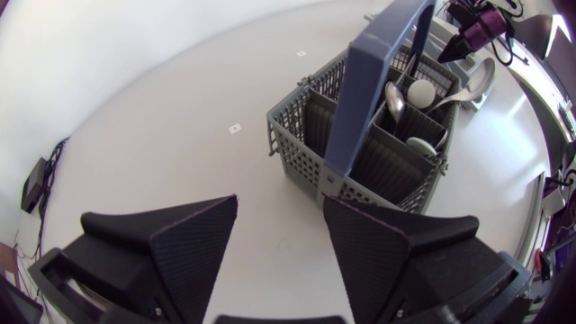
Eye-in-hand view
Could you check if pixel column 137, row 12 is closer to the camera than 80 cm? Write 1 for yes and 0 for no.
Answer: 1
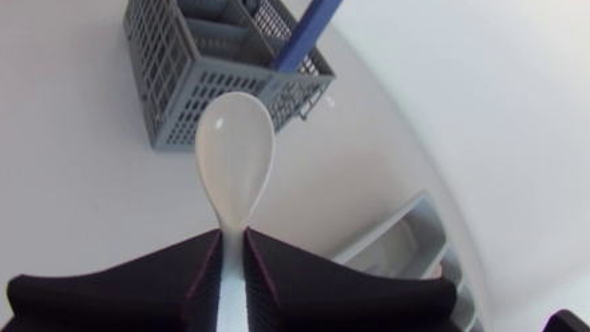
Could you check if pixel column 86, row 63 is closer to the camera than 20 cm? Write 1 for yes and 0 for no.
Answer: 0
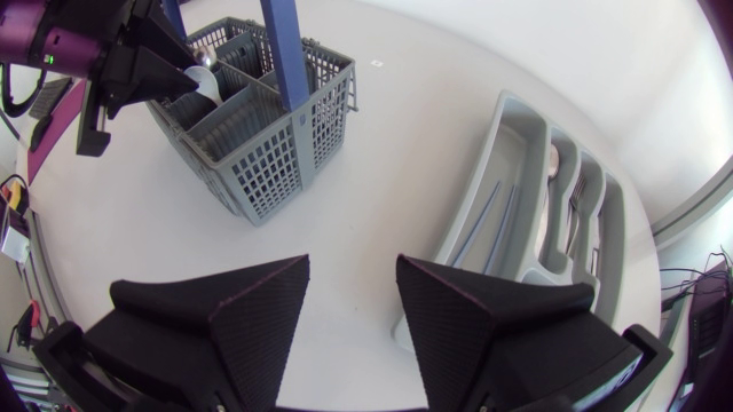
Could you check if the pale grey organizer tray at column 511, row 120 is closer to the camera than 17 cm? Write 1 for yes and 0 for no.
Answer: 0
